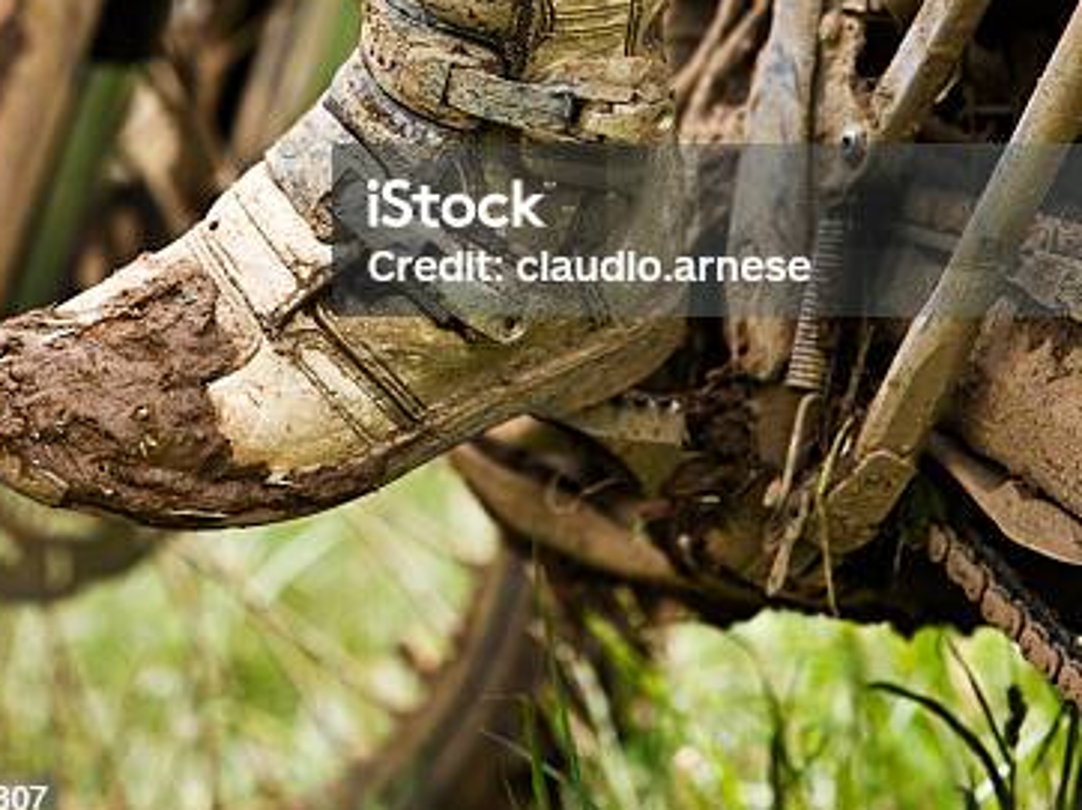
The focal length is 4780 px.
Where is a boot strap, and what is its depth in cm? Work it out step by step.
Pixel: (488, 88)
Edge pixels: (363, 43), (665, 133)
Size in pixels = sqrt((665 - 363)**2 + (133 - 43)**2) = 315 px
Actual size ~ 10.0 cm
Distance = focal length * actual size / size in pixels = 4780 * 10.0 / 315 = 151.7 cm
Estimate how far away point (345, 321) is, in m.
1.538
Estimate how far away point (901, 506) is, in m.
1.619
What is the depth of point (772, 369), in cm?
163.4
